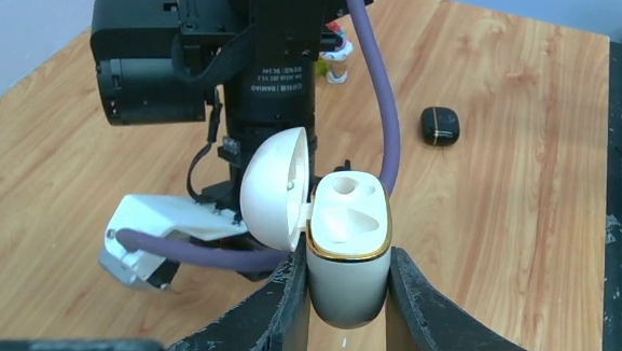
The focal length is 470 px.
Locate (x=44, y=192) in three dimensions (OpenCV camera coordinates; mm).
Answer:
(-271, 18, 500)

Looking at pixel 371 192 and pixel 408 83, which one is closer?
pixel 371 192

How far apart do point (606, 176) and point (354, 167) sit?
28.7 centimetres

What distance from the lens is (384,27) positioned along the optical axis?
0.69 metres

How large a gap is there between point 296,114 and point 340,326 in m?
0.18

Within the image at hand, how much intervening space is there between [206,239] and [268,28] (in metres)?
0.13

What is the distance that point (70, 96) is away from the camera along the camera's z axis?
598 millimetres

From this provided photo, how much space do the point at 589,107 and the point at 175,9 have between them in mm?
530

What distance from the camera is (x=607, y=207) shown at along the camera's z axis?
472mm

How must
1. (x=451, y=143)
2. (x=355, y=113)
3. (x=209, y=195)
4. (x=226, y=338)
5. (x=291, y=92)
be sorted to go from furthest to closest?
1. (x=355, y=113)
2. (x=451, y=143)
3. (x=209, y=195)
4. (x=291, y=92)
5. (x=226, y=338)

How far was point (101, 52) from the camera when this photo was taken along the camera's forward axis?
0.827ft

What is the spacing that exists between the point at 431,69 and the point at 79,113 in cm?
44.2

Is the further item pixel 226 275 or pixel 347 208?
pixel 226 275

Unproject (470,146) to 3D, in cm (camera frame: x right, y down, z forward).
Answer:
(18.5, -3.3, 53.0)

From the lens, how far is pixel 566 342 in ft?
1.24

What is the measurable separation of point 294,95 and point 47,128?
1.326 ft

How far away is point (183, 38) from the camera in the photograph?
9.79 inches

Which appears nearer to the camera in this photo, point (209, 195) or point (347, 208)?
point (347, 208)

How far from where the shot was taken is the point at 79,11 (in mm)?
672

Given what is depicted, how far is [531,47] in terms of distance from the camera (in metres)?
0.65

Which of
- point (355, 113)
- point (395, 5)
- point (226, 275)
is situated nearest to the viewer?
point (226, 275)

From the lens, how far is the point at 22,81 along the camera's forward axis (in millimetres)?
617

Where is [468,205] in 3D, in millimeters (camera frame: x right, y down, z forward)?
(165, 31, 475)
